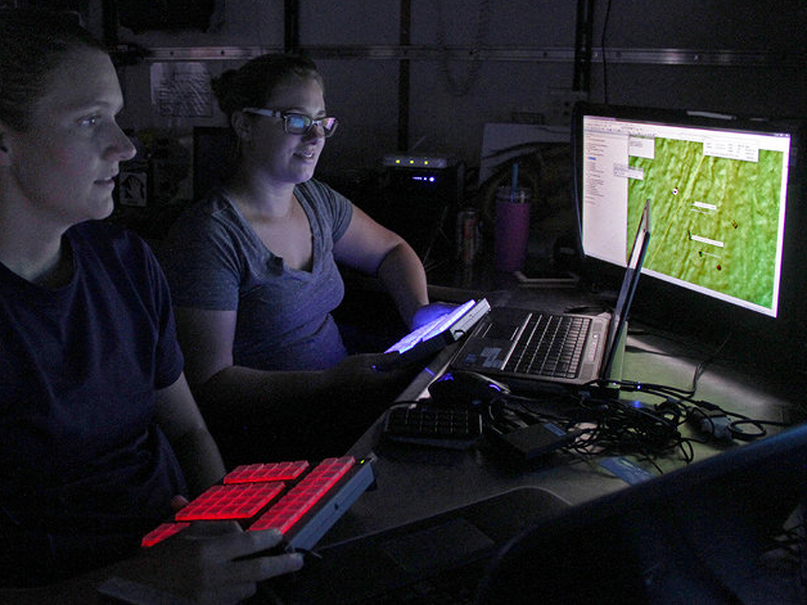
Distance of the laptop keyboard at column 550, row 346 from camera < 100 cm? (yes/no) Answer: no
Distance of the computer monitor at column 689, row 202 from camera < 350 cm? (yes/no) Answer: yes
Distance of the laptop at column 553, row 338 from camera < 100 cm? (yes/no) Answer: no
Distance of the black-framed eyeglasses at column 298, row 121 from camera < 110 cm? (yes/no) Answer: no
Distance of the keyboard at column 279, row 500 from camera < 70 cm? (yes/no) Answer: no
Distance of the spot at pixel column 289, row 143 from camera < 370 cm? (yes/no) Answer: yes
